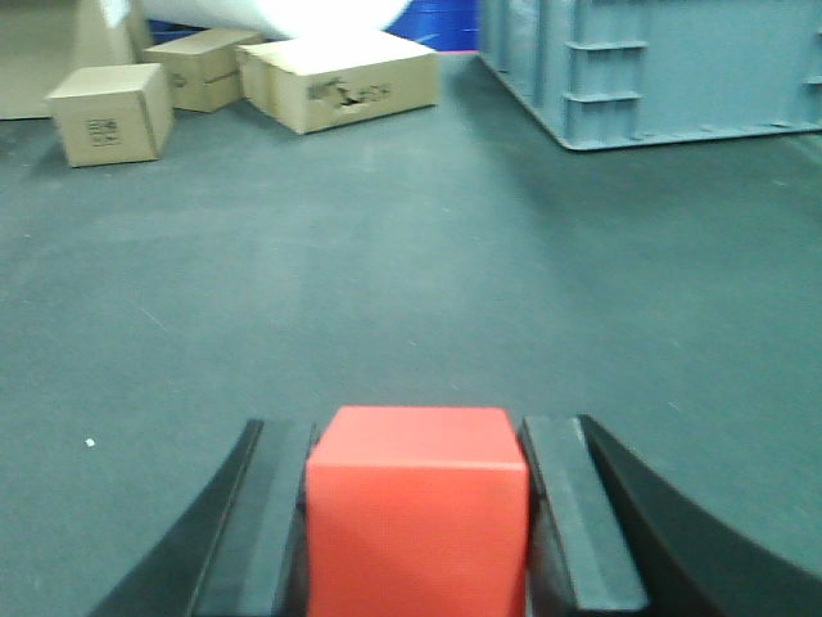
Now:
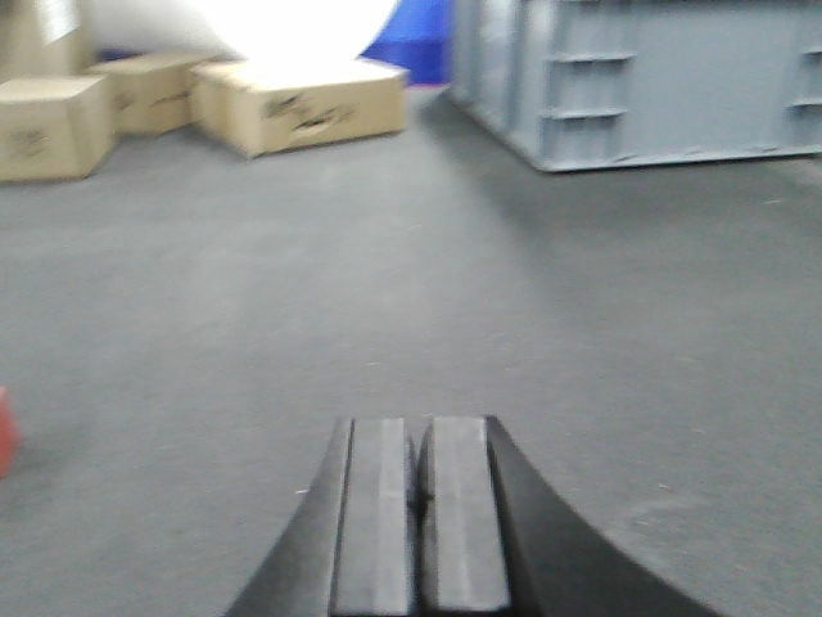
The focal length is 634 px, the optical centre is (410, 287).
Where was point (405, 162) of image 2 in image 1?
[438, 140]
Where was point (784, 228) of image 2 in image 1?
[782, 210]
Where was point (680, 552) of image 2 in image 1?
hidden
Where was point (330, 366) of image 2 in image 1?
[378, 343]
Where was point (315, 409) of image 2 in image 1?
[368, 379]
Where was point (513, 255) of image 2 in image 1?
[533, 238]
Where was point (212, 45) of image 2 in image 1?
[257, 21]
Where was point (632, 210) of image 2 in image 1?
[645, 191]
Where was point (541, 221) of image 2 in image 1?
[560, 204]
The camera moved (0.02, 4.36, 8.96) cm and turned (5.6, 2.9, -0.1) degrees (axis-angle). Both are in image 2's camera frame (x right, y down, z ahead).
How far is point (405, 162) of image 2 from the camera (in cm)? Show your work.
Same point in image 1: (438, 140)
Lens distortion: small
Without the rotation = (438, 140) rotated by (-5.6, -2.9, 0.1) degrees = (406, 204)
Disparity in y = 204 - 162 = 42 px
Pixels from centre = 204 - 287 = -83 px
Depth = (focal length * move down - pixels from centre * move ahead) / disparity = (634 * 4.36 - (-83) * 8.96) / 42 = (2764.24 - (-743.68)) / 42 = 3507.92 / 42 = 83.5 cm
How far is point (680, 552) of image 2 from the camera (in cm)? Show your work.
Same point in image 1: hidden, so can't triangulate
Depth ≈ 29.0 cm
